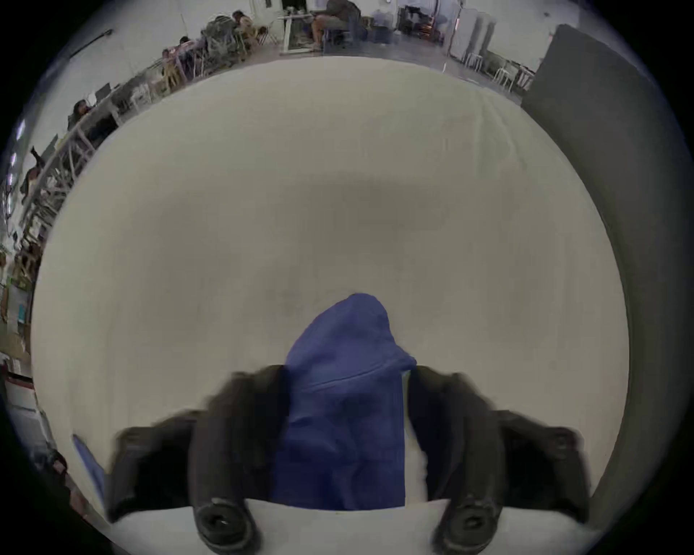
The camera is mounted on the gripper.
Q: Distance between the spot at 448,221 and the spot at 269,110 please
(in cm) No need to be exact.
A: about 29 centimeters
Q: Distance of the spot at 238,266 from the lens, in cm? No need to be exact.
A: about 17 centimeters
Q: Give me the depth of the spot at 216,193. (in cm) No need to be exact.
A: about 17 centimeters
